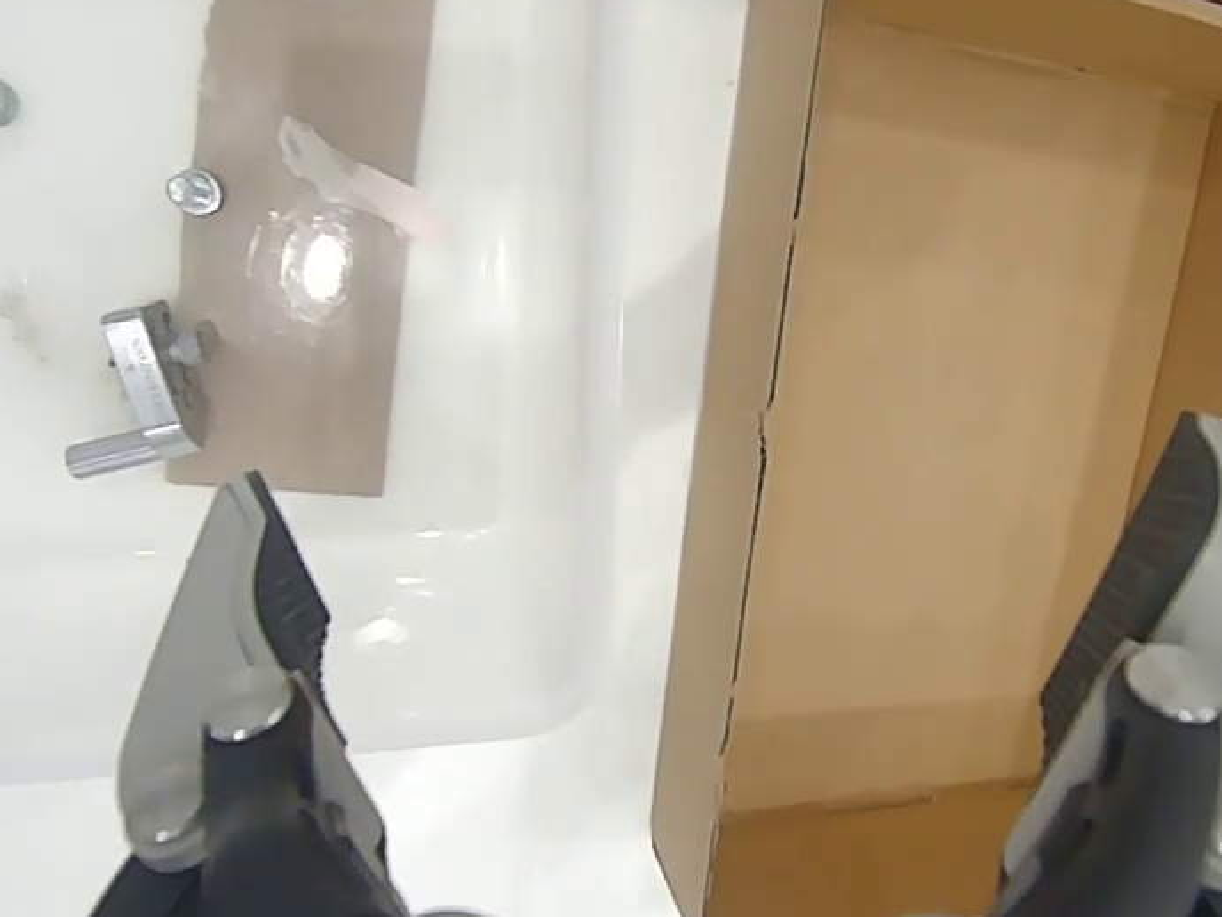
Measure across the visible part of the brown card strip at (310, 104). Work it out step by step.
True span: about 6.0 cm
Opposite edges: (201, 92), (419, 116)
Apparent span = sqrt((419 - 201)^2 + (116 - 92)^2) = 219 px
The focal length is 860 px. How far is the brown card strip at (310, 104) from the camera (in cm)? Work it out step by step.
Distance from the camera = focal length * true span / apparent span = 860 * 6.0 / 219 = 23.6 cm
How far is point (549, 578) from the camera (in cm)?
29.5
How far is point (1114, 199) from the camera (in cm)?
32.8
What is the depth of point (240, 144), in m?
0.235
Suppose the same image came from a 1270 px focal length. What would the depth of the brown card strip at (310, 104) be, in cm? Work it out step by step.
Distance from the camera = focal length * true span / apparent span = 1270 * 6.0 / 219 = 34.8 cm
